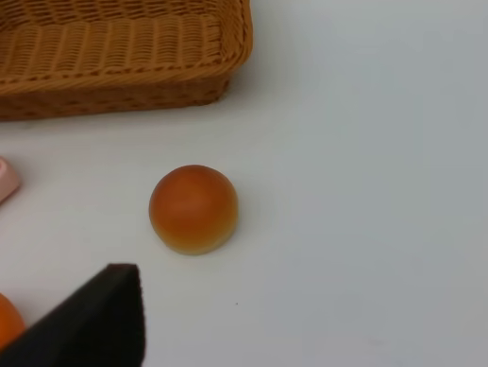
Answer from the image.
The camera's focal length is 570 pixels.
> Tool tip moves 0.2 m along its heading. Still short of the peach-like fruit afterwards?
Yes.
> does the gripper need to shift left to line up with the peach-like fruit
Yes.
